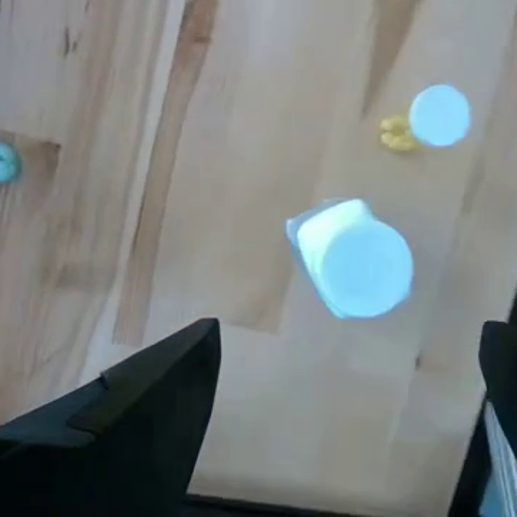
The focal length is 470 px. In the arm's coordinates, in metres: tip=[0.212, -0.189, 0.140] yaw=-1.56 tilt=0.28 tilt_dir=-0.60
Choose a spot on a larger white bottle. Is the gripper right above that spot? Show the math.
Larger white bottle: at (349, 259)
Where the gripper would land: (292, 263)
Offset right in the picture ≈ 0.012 m
Offset up in the picture ≈ 0.012 m
Picture right, in the arm's axes = (cos(yaw), sin(yaw)) = (cos(-1.56), sin(-1.56)) = (0.011, -1.000)
Picture up, in the arm's axes = (-sin(yaw), cos(yaw)) = (1.000, 0.011)
Move = offset right × picture right + offset up × picture up = 0.012 × (0.011, -1.000) + 0.012 × (1.000, 0.011) = (0.012, -0.012) m
Goal = tip + move = (0.212, -0.189) + (0.012, -0.012) = (0.224, -0.201) m
Length of the move = √(0.012² + (-0.012)²) = 0.017 m
Lined up (within 0.02 m)? 0.017 < 0.02, so yes
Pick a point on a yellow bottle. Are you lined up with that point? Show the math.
Yellow bottle: at (427, 121)
Where the gripper would land: (292, 263)
Offset right in the picture ≈ 0.051 m
Offset up in the picture ≈ 0.067 m
Picture right, in the arm's axes = (cos(yaw), sin(yaw)) = (cos(-1.56), sin(-1.56)) = (0.011, -1.000)
Picture up, in the arm's axes = (-sin(yaw), cos(yaw)) = (1.000, 0.011)
Move = offset right × picture right + offset up × picture up = 0.051 × (0.011, -1.000) + 0.067 × (1.000, 0.011) = (0.068, -0.050) m
Goal = tip + move = (0.212, -0.189) + (0.068, -0.050) = (0.280, -0.239) m
Length of the move = √(0.068² + (-0.050)²) = 0.084 m
Lined up (within 0.02 m)? 0.084 ≥ 0.02, so no
